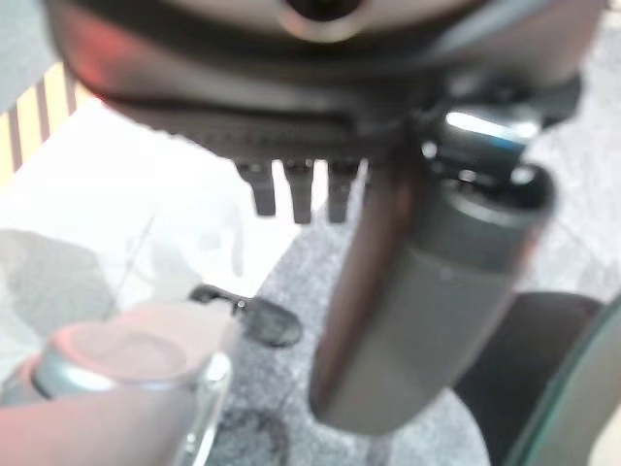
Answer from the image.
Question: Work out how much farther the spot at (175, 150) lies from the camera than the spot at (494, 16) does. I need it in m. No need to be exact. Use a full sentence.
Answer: How much farther the spot at (175, 150) is than the spot at (494, 16) from the camera: 0.46 metres.

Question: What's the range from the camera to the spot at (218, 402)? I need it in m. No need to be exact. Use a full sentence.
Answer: The estimated depth of the spot at (218, 402) from the camera is 0.18 metres.

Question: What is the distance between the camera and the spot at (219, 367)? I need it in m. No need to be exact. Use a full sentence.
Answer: The camera's distance to the spot at (219, 367) comes out to 0.20 metres.

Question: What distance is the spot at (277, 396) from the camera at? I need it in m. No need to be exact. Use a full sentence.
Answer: The distance between the lens and the spot at (277, 396) is 0.47 metres.

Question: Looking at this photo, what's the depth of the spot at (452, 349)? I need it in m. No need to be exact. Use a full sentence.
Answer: The range from the camera to the spot at (452, 349) is 0.06 metres.

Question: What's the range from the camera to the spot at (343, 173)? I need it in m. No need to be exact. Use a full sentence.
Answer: The spot at (343, 173) appears at a camera distance of 0.13 metres.

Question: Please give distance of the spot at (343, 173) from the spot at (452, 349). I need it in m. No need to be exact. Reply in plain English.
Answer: Straight-line distance, the spot at (343, 173) to the spot at (452, 349): 0.09 metres.

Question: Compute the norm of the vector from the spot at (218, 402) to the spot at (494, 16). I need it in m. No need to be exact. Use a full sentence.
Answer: Measured in 3D, the distance from the spot at (218, 402) to the spot at (494, 16) is 0.21 metres.

